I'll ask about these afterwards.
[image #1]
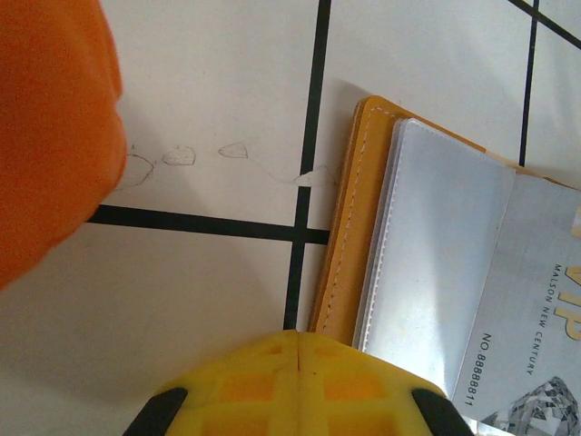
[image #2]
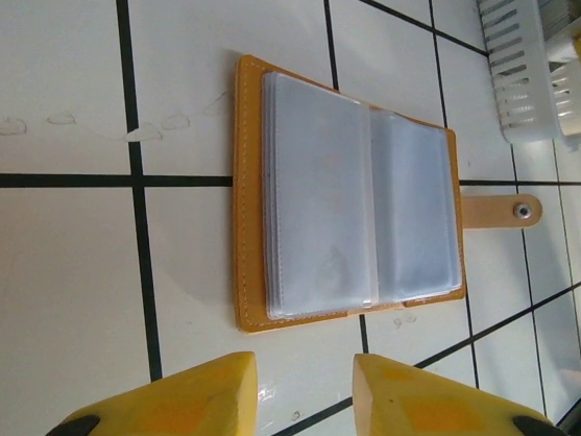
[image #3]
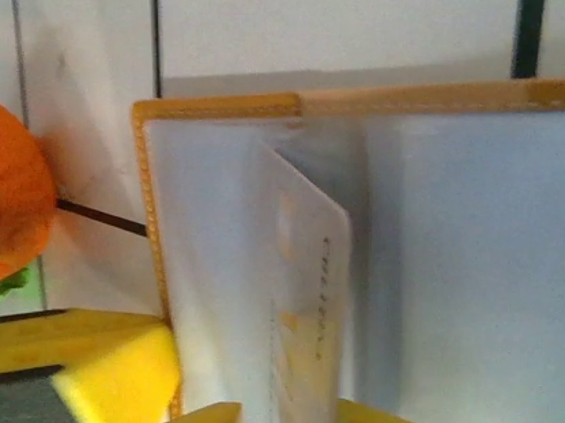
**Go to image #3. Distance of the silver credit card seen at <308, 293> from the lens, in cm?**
8.4 cm or so.

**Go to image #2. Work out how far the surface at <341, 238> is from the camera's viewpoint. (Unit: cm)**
Looks like 17.9 cm.

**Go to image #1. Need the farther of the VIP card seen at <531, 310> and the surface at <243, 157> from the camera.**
The VIP card seen at <531, 310>, I'd say.

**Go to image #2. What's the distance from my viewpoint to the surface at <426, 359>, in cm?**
It's about 22.5 cm away.

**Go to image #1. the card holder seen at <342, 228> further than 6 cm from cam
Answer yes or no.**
Yes

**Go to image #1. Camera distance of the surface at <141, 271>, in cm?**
Estimated at 7.8 cm.

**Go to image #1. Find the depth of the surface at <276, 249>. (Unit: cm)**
9.4 cm from the camera.

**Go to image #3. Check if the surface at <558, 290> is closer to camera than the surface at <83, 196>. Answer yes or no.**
Yes

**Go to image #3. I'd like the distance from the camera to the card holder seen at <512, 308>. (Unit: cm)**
It's about 8.0 cm away.

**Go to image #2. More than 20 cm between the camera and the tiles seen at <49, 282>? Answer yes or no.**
No

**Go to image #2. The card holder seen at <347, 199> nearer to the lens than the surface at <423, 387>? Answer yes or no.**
No

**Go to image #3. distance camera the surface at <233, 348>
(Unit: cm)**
12.7 cm from the camera.

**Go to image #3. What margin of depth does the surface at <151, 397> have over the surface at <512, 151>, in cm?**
Something like 6.3 cm.

